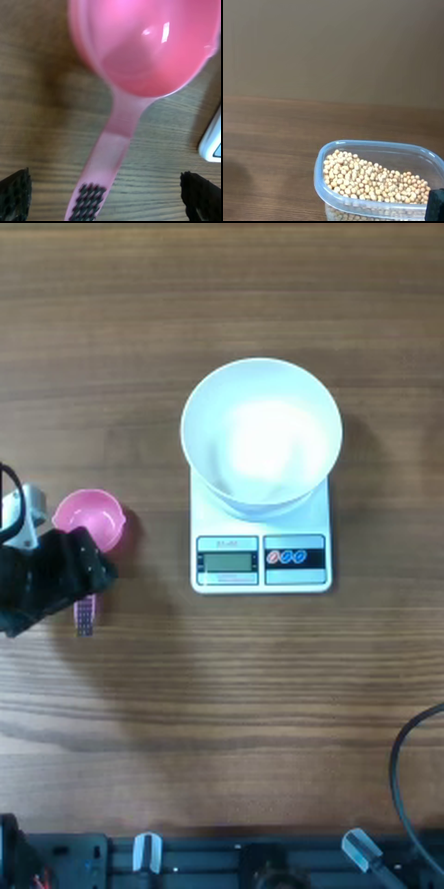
Prompt: Tell me the distance between the beans located at <379, 178> and the surface at <231, 102>. Use centimetres.
Response: About 41.6 cm

Prompt: How far does the surface at <269, 98> lie from the point of view of this shot (centimetres)?
Response: About 62.3 cm

Prompt: what depth is the surface at <336, 11> at
Use centimetres.
Response: About 54.2 cm

Prompt: Which is farther from the spot the photo was taken from, the beans located at <379, 178> or the surface at <327, 4>?
Response: The surface at <327, 4>

Prompt: I need the depth offset of the surface at <231, 102> relative to the surface at <336, 158>, please. Use centimetres.
Response: About 26.4 cm

Prompt: Estimate the camera's range to the surface at <311, 149>. Use centimetres.
Response: About 44.4 cm

Prompt: Compute the depth of the surface at <399, 209> in camera coordinates. Use centimetres.
Response: About 24.5 cm

Prompt: What's the as-the-crow-flies distance from the surface at <311, 149> to the surface at <336, 11> (centimetres)?
Response: About 30.7 cm

